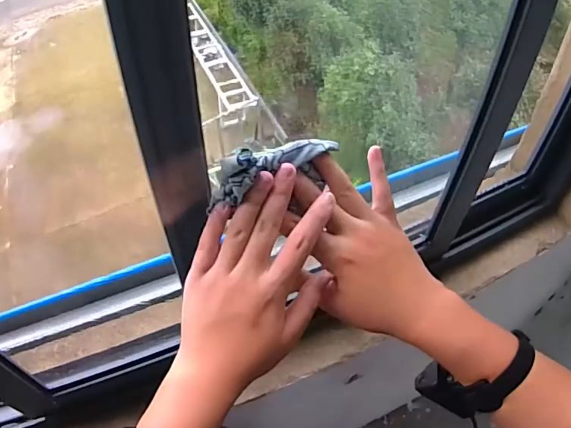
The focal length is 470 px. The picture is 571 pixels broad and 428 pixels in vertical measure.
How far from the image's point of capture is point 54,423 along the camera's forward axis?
0.54 metres

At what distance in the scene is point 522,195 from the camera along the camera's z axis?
745mm

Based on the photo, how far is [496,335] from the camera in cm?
36.9

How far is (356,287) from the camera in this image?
372 mm

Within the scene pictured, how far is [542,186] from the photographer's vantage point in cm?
72.7

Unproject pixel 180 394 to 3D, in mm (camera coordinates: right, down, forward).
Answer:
(-81, 139, 337)

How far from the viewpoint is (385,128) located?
16.485 ft

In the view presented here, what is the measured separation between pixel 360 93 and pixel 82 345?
195.63 inches

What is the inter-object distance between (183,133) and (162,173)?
0.04 m

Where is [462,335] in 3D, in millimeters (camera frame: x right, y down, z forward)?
(150, 103, 367)

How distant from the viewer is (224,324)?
34.6cm

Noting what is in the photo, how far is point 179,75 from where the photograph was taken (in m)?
0.29

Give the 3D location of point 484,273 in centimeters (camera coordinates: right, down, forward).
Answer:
(31.9, 9.6, 70.2)

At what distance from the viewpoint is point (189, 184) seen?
367 mm

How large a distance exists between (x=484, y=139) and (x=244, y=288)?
312mm

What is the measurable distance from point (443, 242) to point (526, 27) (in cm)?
35.7
